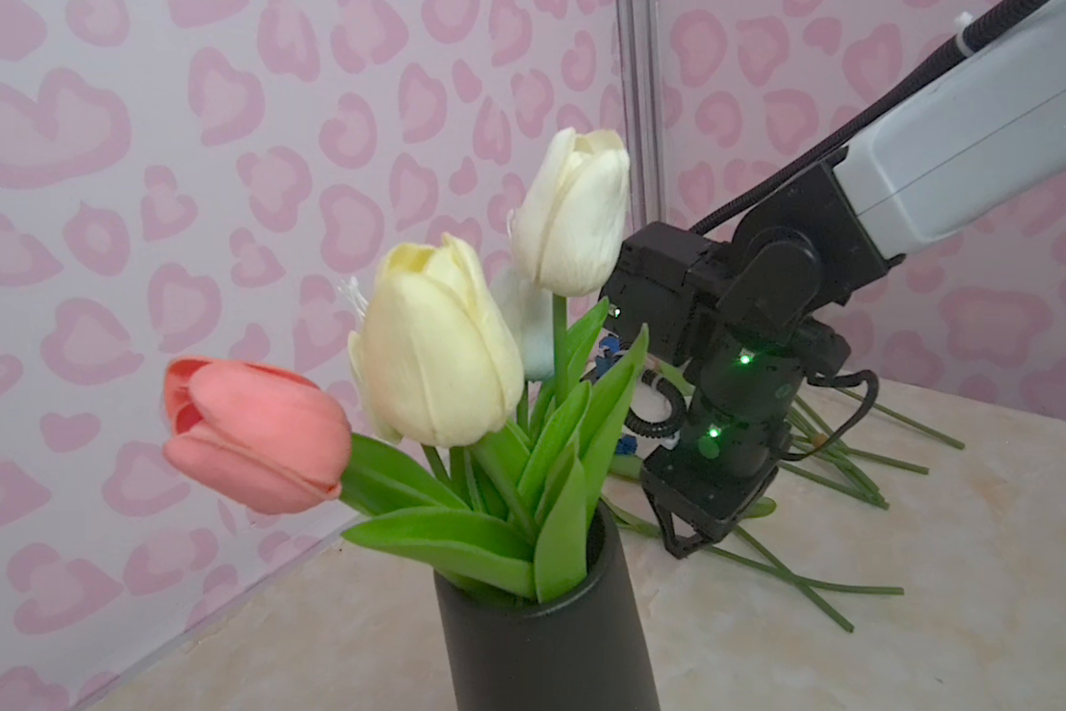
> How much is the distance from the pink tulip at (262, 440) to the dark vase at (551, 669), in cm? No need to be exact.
I'd say 13 centimeters.
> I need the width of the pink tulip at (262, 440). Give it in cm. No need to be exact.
About 4 centimeters, judging by the image.
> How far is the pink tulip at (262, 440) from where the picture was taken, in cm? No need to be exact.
15 centimeters from the camera.
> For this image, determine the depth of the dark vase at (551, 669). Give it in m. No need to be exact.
Around 0.22 meters.
